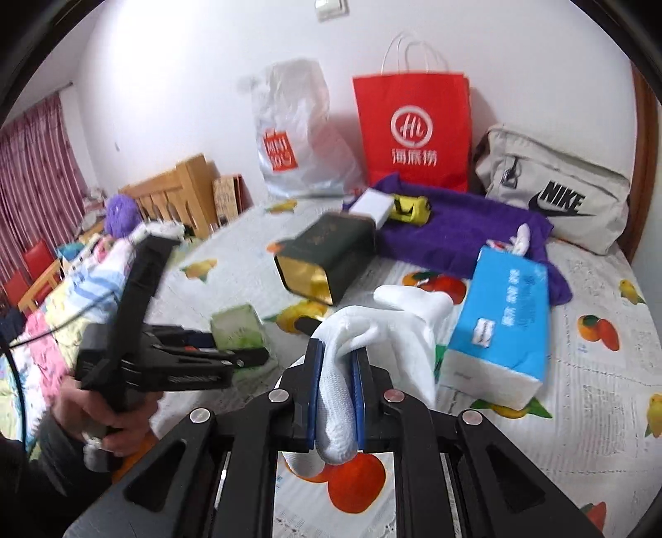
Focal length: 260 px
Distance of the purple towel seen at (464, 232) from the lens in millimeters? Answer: 379
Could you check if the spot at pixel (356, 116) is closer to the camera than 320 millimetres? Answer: No
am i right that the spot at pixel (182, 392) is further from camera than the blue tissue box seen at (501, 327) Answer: Yes
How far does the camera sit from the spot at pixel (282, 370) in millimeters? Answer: 241
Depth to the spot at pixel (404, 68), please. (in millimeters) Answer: 425
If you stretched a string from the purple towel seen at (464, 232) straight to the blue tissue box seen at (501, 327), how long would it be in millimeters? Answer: 251
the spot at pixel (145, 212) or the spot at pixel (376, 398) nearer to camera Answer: spot at pixel (376, 398)
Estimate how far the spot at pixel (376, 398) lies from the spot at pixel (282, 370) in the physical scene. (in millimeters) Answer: 189
